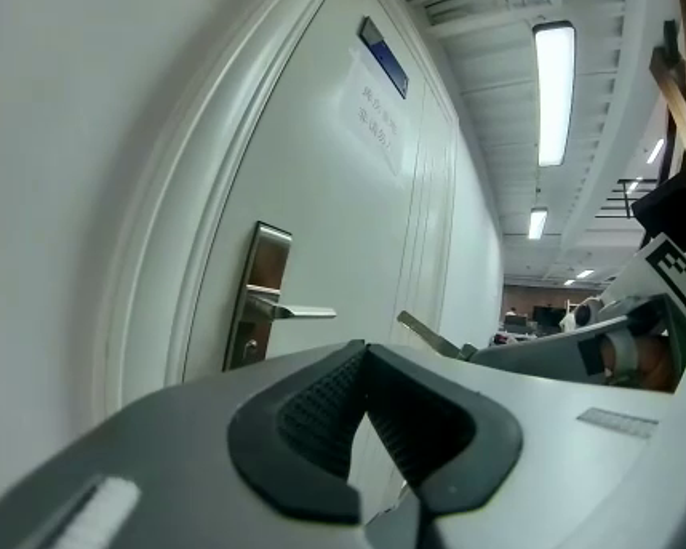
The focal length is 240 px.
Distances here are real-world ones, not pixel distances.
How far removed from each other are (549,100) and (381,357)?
1709 mm

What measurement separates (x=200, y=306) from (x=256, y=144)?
0.260 m

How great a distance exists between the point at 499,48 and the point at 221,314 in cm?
189.3

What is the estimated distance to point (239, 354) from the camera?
0.379 metres

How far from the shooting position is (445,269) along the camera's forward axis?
1059 millimetres

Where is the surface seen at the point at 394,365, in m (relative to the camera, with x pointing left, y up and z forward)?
(-0.019, -0.035, 0.090)

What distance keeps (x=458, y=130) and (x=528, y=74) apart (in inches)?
30.62

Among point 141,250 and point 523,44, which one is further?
point 523,44

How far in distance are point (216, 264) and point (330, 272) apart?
238 millimetres

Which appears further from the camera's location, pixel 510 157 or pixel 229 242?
pixel 510 157

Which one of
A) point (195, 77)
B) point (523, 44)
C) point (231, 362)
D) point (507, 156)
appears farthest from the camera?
point (507, 156)

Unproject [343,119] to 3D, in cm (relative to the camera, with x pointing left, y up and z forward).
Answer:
(0.5, 34.9, 47.3)

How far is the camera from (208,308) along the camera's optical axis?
1.103 feet

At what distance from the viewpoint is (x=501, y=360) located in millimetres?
125

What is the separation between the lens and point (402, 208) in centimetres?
71.3

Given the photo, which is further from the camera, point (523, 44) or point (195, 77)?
point (523, 44)

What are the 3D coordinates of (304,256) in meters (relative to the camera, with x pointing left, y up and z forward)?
(0.073, 0.033, 0.458)

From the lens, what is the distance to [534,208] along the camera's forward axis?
2.212 meters

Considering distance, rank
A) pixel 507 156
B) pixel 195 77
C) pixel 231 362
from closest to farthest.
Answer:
pixel 195 77
pixel 231 362
pixel 507 156

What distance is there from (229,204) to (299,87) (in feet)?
0.881

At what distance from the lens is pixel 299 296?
0.464 m

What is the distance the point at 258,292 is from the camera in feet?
1.261

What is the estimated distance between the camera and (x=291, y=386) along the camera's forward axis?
0.256 feet
